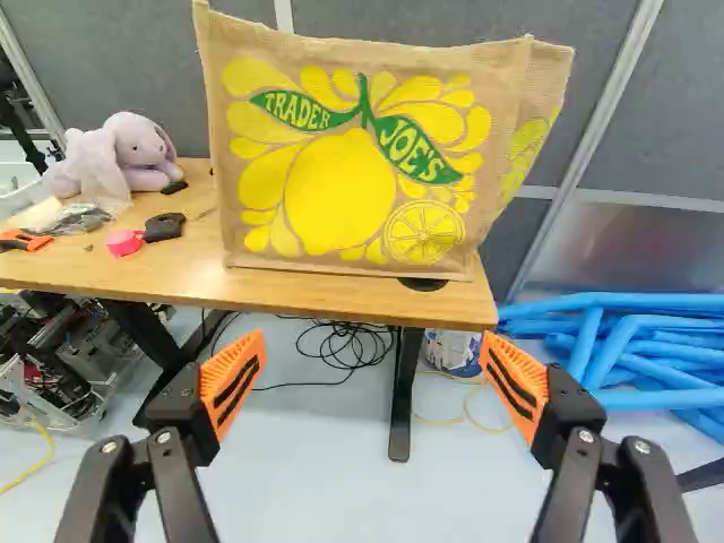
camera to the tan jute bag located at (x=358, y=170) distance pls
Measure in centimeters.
Maybe 41.0 cm.
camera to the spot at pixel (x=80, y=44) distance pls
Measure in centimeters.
Maybe 73.3 cm.
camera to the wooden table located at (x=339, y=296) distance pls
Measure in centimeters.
Maybe 43.1 cm.
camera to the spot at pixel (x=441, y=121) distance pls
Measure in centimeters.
Maybe 36.7 cm.
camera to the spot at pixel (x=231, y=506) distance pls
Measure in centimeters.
Maybe 77.0 cm.
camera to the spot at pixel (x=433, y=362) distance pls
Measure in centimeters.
Maybe 106.6 cm.
